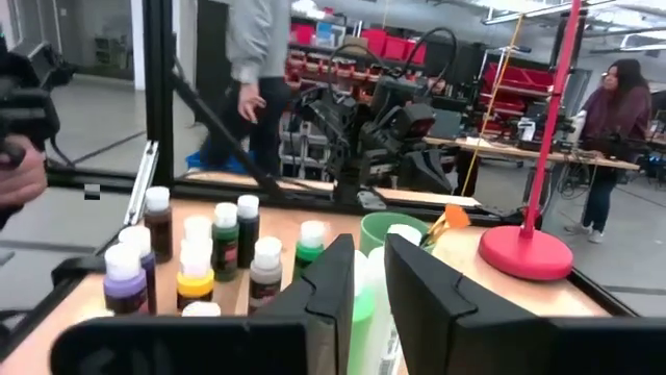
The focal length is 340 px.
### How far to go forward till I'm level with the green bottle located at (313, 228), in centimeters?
Still 26.0 centimeters.

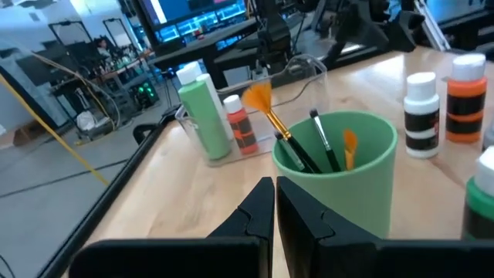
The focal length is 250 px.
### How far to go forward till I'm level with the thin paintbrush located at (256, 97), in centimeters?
Still 10.3 centimeters.

